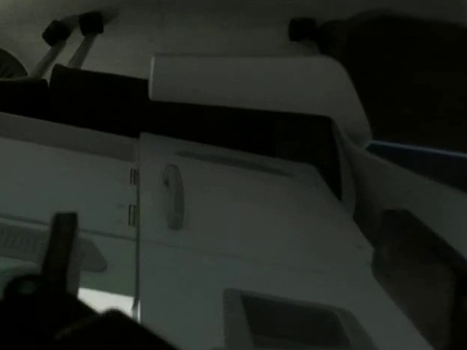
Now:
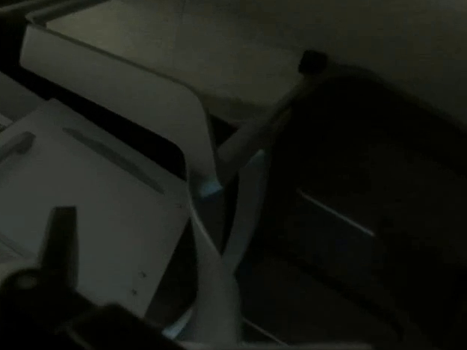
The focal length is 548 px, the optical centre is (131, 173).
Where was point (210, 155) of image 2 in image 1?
[361, 112]
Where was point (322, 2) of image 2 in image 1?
out of view
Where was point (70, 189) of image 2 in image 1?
[238, 200]
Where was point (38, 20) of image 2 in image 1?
[76, 70]
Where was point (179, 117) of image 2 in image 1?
[325, 88]
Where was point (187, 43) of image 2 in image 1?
[177, 53]
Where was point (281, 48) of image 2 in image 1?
[266, 27]
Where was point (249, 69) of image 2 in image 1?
[244, 56]
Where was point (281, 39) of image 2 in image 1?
[263, 18]
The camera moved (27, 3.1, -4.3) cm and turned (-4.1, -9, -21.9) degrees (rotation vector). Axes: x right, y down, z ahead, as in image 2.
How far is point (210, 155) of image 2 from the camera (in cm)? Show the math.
Same point in image 1: (361, 112)
Lens distortion: small
Without the rotation = (361, 112) rotated by (4.1, 9, 21.9) degrees = (485, 182)
Disparity in x = 485 − 210 = 275 px
Pixels from centre = 485 − 131 = 354 px
Depth = (focal length × move right − pixels from centre × move ahead) / disparity = (548 × 27 − 354 × (-4.3)) / 275 = (14796 − (-1522.2)) / 275 = 16318.2 / 275 = 59.3 cm
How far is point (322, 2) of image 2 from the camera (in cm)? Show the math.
Same point in image 1: out of view, so can't triangulate
Depth ≈ 109.3 cm
